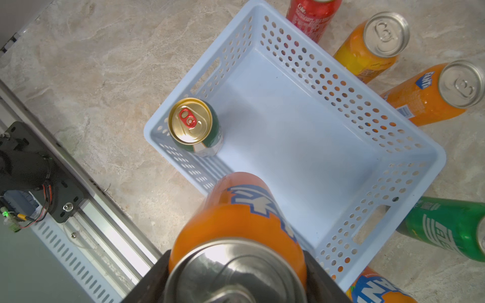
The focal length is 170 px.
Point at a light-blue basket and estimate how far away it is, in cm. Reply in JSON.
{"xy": [314, 110], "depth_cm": 31.6}
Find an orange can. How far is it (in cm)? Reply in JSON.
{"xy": [244, 218], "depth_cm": 7.5}
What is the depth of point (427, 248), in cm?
29.4
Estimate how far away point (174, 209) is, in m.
0.321
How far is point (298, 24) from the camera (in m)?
0.245
